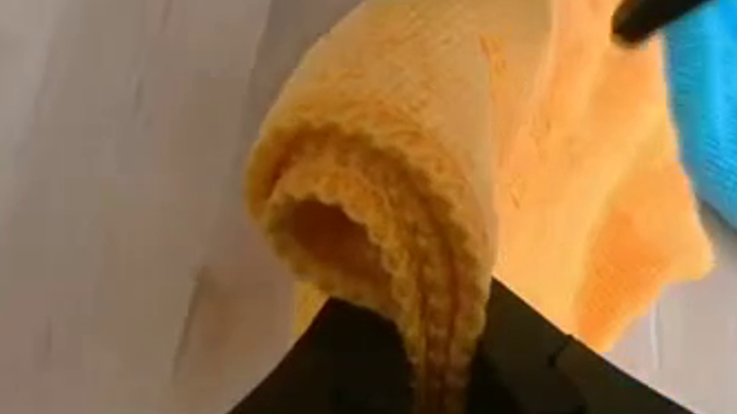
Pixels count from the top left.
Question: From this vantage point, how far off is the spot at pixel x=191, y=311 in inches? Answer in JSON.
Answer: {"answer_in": 6.5}

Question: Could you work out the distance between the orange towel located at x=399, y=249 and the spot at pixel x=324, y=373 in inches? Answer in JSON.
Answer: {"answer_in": 0.8}

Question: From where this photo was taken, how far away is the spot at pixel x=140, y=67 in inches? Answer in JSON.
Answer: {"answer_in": 6.5}

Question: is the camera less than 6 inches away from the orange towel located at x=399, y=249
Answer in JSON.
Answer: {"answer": true}

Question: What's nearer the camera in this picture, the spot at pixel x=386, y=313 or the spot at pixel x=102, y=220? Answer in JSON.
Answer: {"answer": "spot at pixel x=386, y=313"}

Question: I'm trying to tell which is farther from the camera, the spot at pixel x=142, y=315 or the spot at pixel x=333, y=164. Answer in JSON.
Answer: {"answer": "spot at pixel x=142, y=315"}

